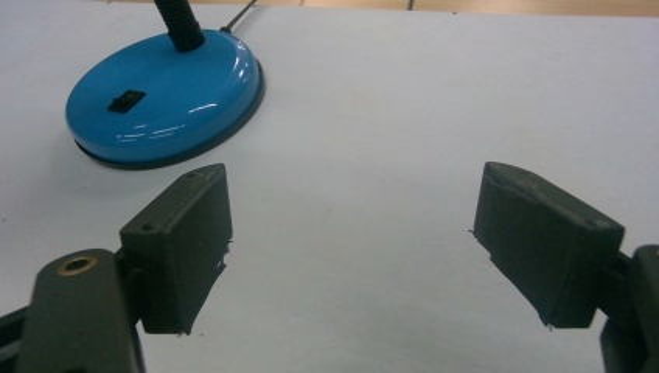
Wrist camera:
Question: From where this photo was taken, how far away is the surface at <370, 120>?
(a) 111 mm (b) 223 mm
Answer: b

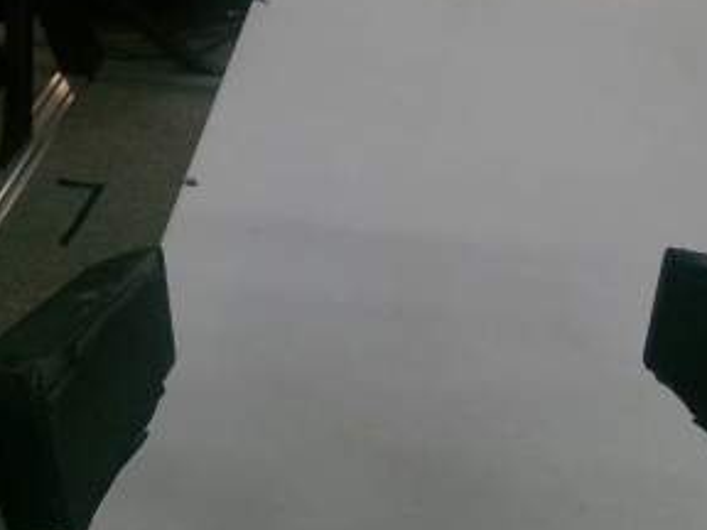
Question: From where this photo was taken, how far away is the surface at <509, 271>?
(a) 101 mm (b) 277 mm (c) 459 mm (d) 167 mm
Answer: d

